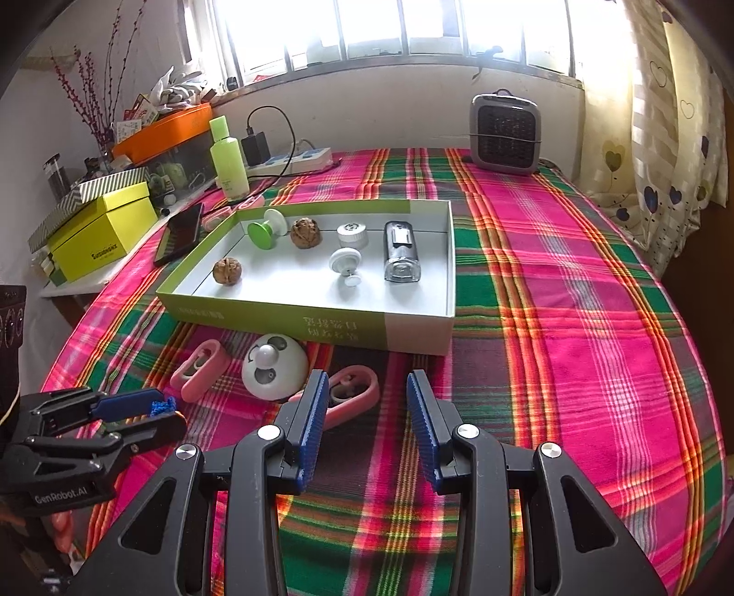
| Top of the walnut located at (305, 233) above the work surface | 29 millimeters |
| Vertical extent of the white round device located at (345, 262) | 26 millimeters |
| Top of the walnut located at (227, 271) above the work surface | 26 millimeters |
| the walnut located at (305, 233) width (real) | 28 millimeters |
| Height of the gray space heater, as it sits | 121 millimeters |
